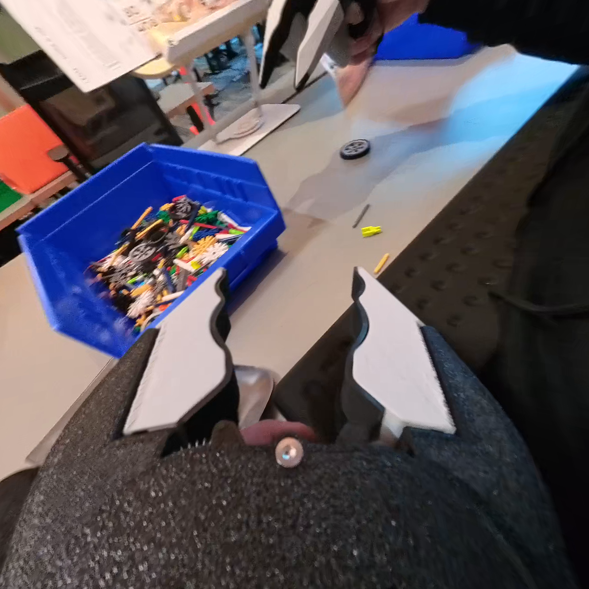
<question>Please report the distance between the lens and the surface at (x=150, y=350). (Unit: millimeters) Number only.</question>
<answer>80</answer>
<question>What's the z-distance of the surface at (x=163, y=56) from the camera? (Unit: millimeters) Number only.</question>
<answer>395</answer>
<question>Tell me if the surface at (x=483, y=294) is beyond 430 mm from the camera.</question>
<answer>no</answer>
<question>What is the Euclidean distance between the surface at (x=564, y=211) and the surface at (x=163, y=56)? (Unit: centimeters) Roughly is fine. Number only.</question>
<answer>56</answer>
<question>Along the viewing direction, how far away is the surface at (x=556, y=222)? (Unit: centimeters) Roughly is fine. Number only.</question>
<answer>18</answer>
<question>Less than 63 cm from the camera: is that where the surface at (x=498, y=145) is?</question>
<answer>yes</answer>
